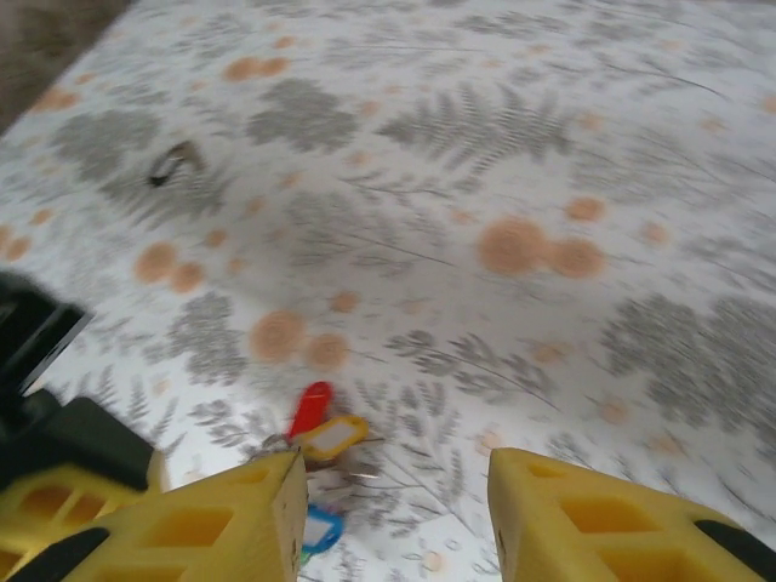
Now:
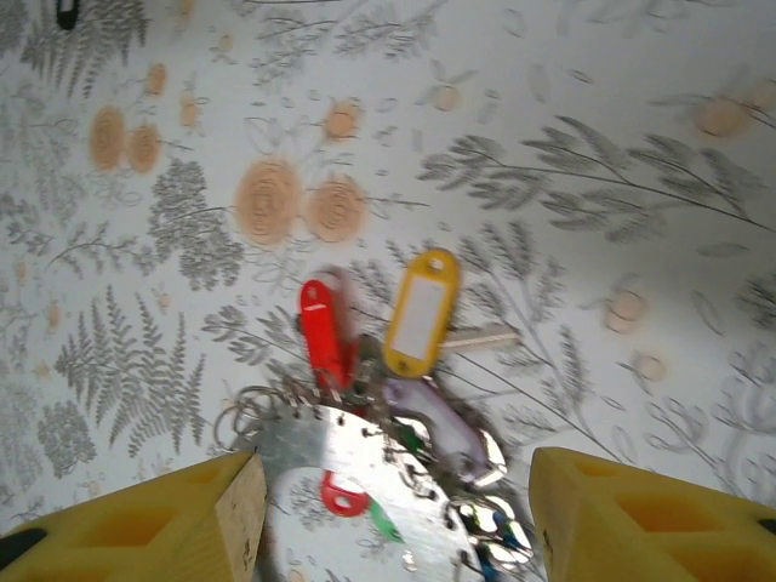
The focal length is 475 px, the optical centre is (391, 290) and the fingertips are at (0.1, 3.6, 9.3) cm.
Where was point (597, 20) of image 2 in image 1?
[496, 292]
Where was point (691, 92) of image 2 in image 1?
[532, 338]
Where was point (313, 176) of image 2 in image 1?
[316, 328]
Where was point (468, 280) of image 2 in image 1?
[403, 412]
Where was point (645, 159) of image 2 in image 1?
[508, 364]
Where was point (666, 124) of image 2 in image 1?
[520, 350]
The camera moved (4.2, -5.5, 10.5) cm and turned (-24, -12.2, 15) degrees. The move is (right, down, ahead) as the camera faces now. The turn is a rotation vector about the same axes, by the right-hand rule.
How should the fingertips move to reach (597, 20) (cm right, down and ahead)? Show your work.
Same point in image 1: (496, 292)
Lens distortion: small
Without the rotation = (496, 292) rotated by (24, 12.2, -15) degrees = (595, 24)
Disparity in y = 24 - 20 = 4 px, too small to triangulate
Depth by eye ≈ 15.2 cm
Right of the camera ≈ 6.7 cm
Down from the camera ≈ -8.8 cm
Offset = (right, down, depth) - fingertips = (6.7, -8.8, 15.2) - (0.1, 3.6, 9.3) = (6.6, -12.4, 5.9) cm
Between the fingers? no
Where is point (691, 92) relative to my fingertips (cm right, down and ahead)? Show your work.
Same point in image 1: (532, 338)
Lens distortion: too large to triangulate
Depth by eye ≈ 14.0 cm
Right of the camera ≈ 9.0 cm
Down from the camera ≈ -5.9 cm
Offset = (right, down, depth) - fingertips = (9.0, -5.9, 14.0) - (0.1, 3.6, 9.3) = (8.9, -9.5, 4.7) cm
Between the fingers? no
